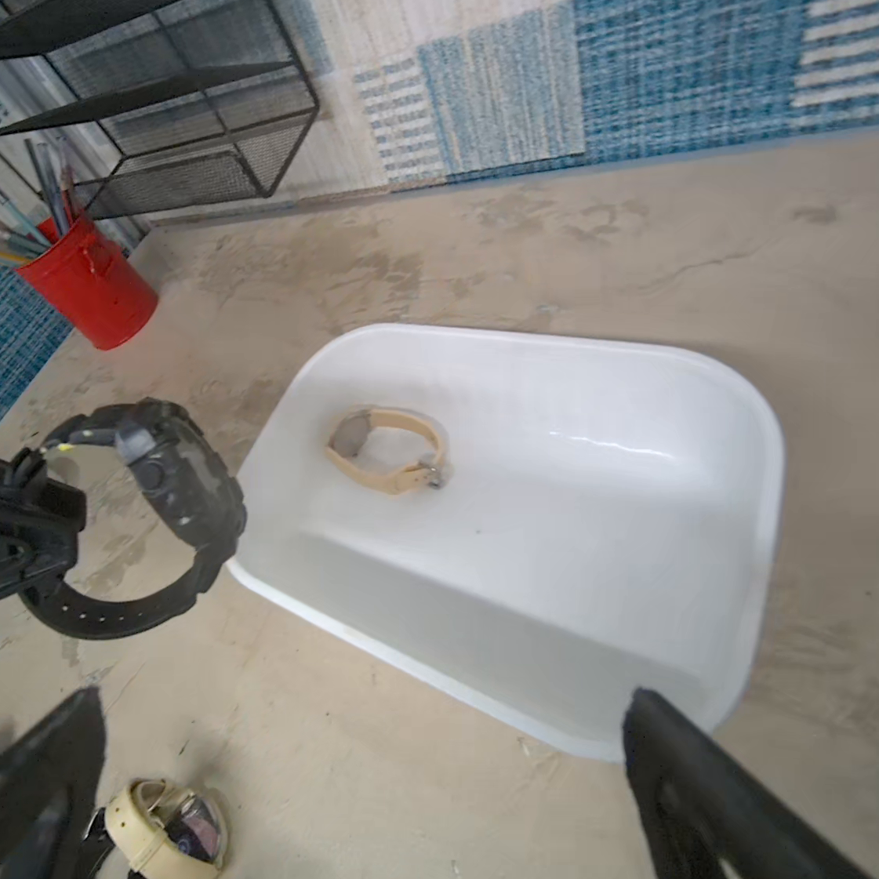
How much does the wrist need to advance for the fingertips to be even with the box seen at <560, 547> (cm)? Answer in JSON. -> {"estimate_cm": 16.0}
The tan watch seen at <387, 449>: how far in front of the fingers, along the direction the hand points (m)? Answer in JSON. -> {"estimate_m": 0.249}
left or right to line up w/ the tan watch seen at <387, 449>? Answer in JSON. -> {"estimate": "right"}
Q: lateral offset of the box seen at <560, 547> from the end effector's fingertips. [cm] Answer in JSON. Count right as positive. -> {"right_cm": 10.0}
